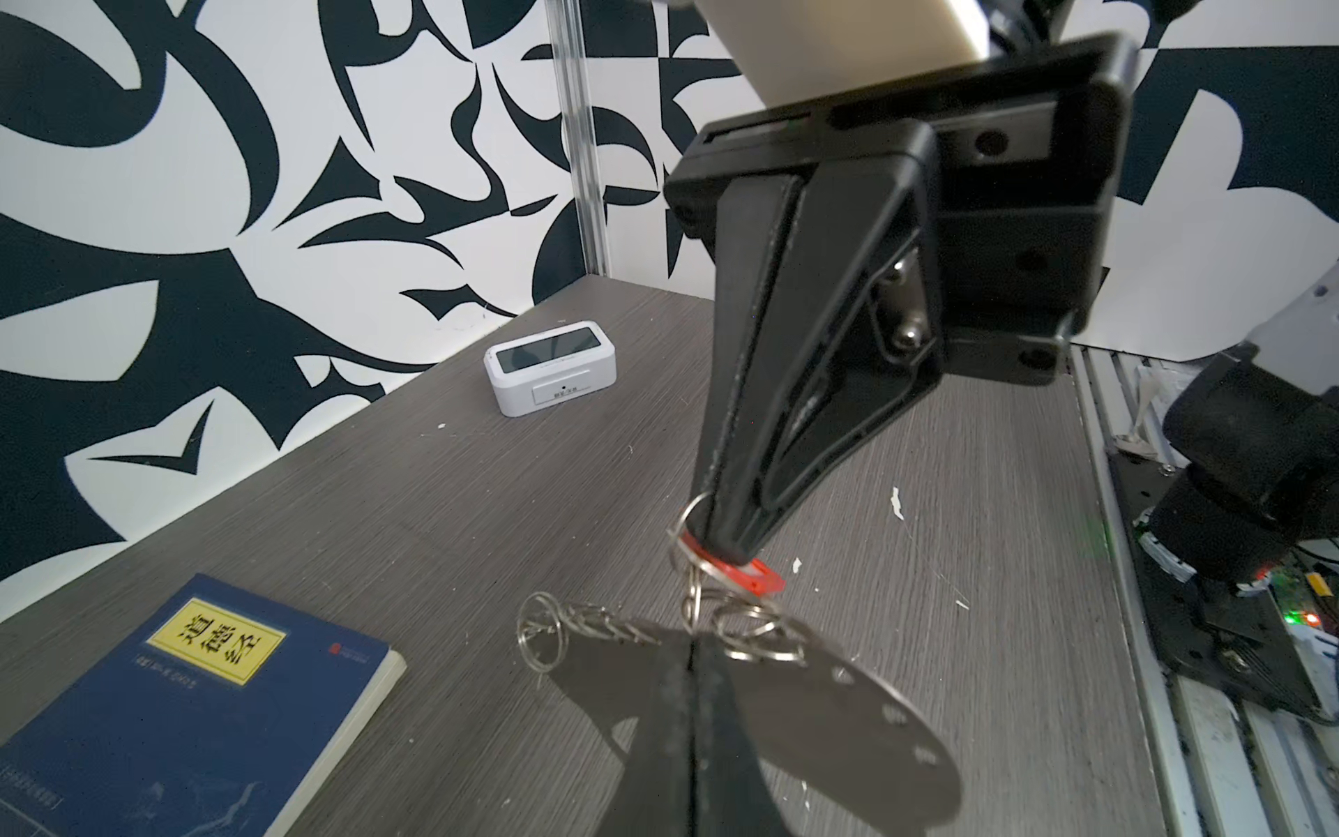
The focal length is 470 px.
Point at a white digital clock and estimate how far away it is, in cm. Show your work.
Pixel: (546, 367)
Edges: (492, 385), (612, 345)
Size in pixels = sqrt((612 - 492)^2 + (385 - 345)^2) = 126 px
Real size ≈ 13.3 cm
Depth = focal length * real size / size in pixels = 470 * 13.3 / 126 = 49.6 cm
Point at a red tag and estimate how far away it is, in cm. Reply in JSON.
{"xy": [755, 577], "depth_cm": 10.6}
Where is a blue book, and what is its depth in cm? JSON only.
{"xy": [197, 739], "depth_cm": 26.5}
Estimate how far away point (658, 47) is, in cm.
64.6
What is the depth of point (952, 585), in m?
0.341
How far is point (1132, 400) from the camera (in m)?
0.501
